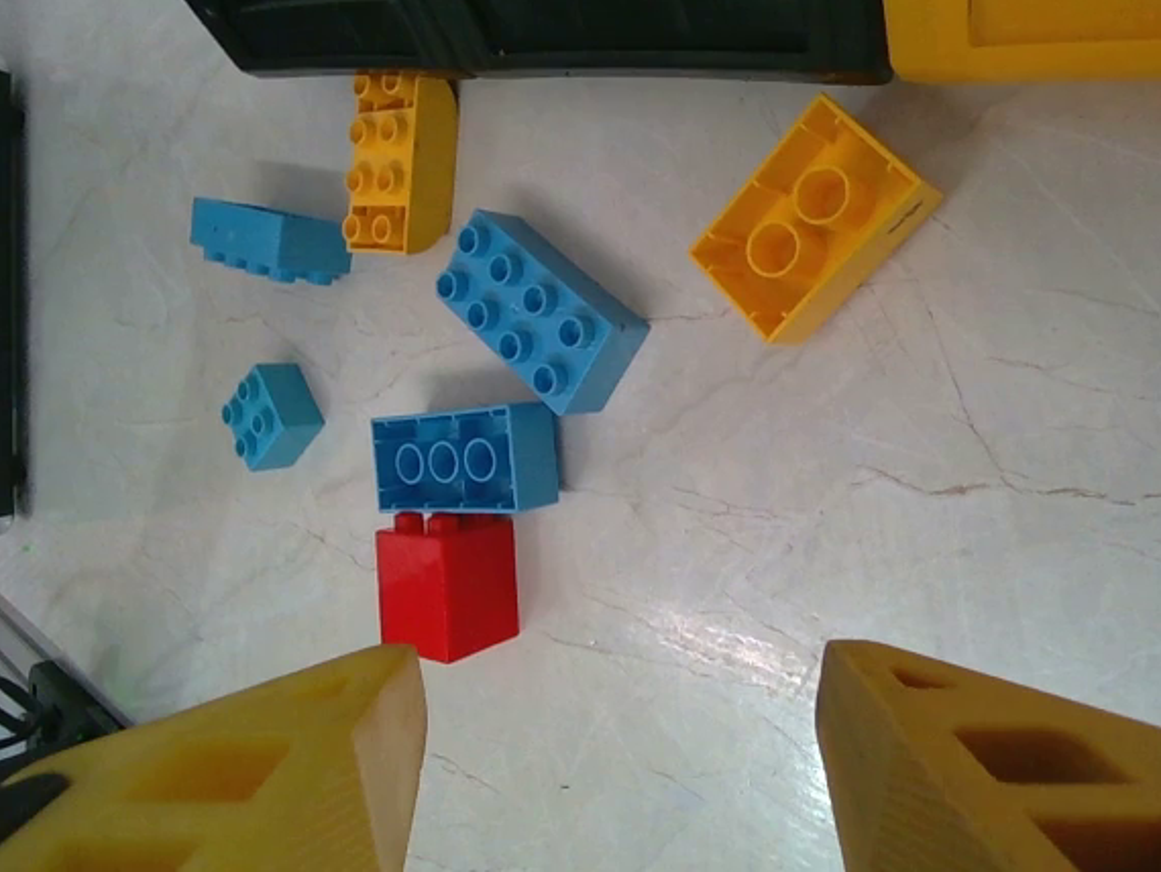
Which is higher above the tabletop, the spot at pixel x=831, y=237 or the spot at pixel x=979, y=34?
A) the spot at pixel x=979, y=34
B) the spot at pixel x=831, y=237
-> A)
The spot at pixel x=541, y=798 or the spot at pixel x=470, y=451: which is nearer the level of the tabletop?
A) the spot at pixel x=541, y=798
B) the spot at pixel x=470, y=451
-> A)
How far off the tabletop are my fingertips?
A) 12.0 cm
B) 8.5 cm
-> A)
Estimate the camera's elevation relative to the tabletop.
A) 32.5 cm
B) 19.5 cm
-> B)
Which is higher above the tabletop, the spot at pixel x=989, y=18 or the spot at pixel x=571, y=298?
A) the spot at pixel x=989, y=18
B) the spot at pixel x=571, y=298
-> A)
